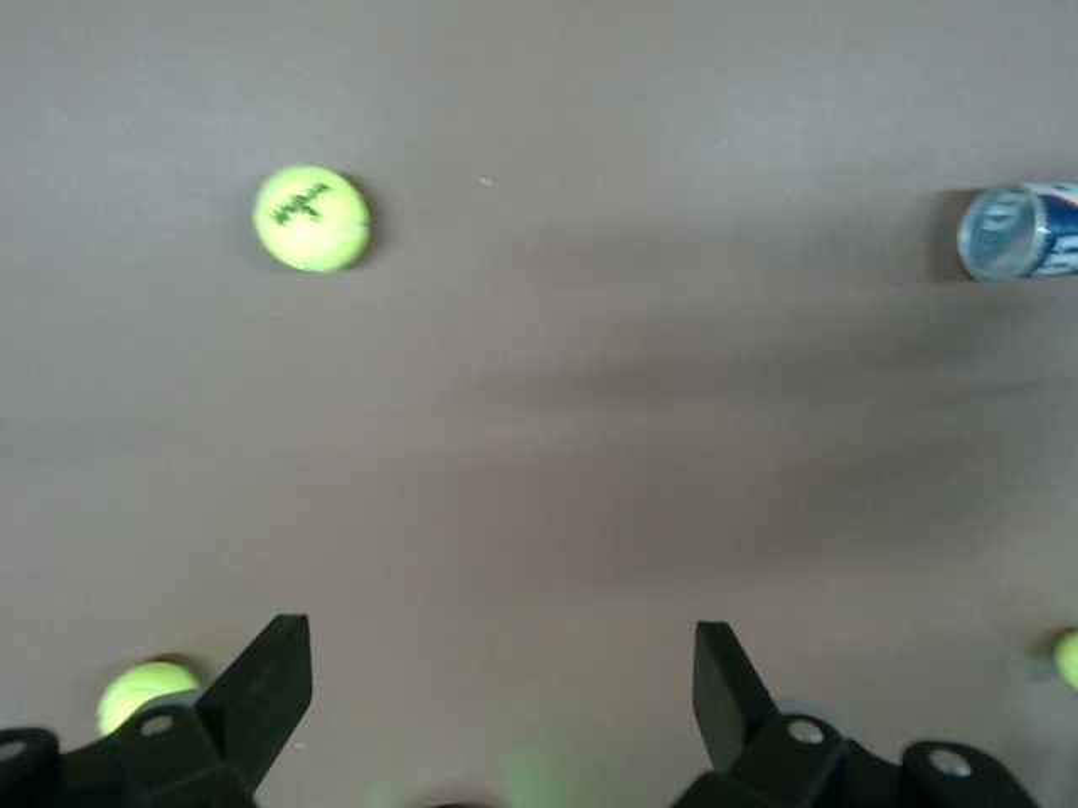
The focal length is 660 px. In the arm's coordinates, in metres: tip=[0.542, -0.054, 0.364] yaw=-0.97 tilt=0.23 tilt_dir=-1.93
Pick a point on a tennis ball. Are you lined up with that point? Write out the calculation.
Tennis ball: at (312, 217)
Spot straight below the gripper: (468, 366)
Error right in the picture ≈ -0.094 m
Error up in the picture ≈ 0.114 m
Picture right, in the arm's axes = (cos(yaw), sin(yaw)) = (cos(-0.97), sin(-0.97)) = (0.565, -0.825)
Picture up, in the arm's axes = (-sin(yaw), cos(yaw)) = (0.825, 0.565)
Move = error right × picture right + error up × picture up = -0.094 × (0.565, -0.825) + 0.114 × (0.825, 0.565) = (0.041, 0.142) m
Goal = tip + move = (0.542, -0.054) + (0.041, 0.142) = (0.583, 0.088) m
Length of the move = √(0.041² + 0.142²) = 0.148 m
Lined up (within 0.02 m)? 0.148 ≥ 0.02, so no
